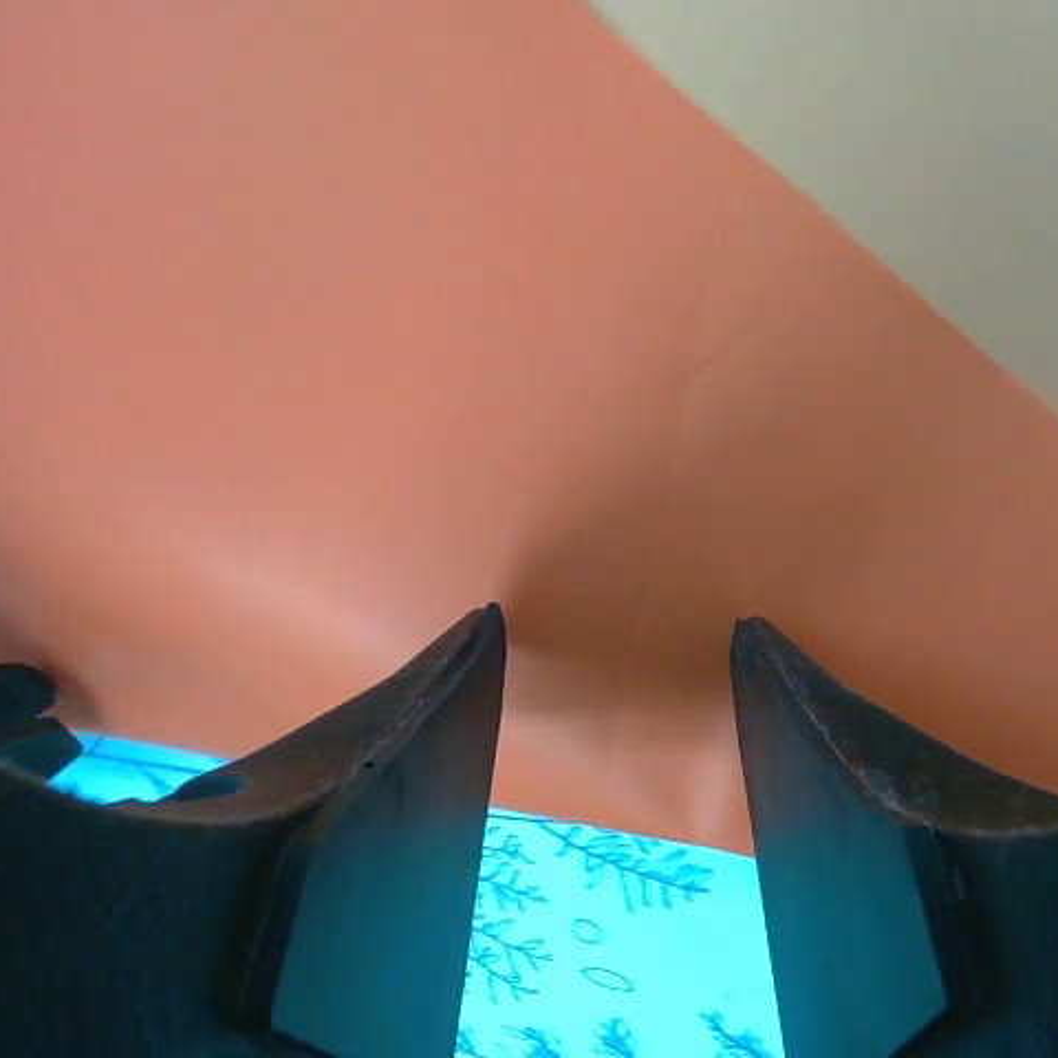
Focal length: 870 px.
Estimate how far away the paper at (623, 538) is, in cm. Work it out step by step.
True size ≈ 13.7 cm
Edge pixels: (623, 45), (623, 827)
Size in pixels = 827 − 45 = 782 px
Distance = focal length × true size ÷ size in pixels = 870 × 13.7 ÷ 782 = 15.2 cm
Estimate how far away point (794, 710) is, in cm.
10.0
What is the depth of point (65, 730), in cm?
20.0
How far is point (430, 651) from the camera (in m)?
0.123
